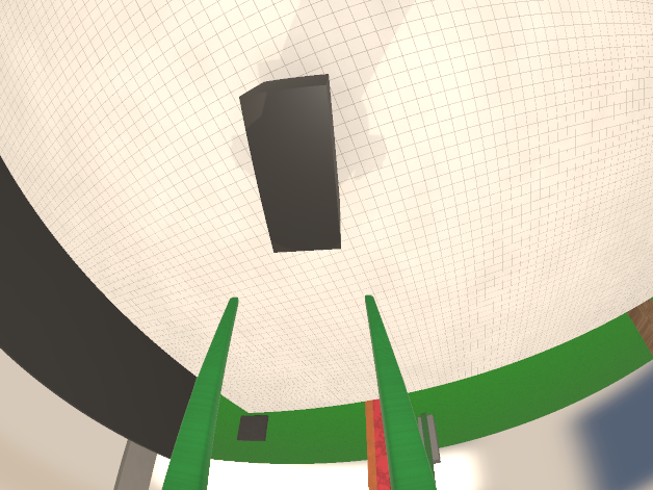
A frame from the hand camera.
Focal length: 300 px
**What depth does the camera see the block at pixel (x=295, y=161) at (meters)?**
0.150

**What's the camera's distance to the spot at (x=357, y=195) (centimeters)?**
22.5

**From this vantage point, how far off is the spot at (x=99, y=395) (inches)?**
15.3

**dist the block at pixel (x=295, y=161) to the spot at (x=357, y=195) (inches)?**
3.3

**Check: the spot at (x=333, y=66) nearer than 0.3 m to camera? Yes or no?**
Yes.

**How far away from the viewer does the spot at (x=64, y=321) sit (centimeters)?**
37.6

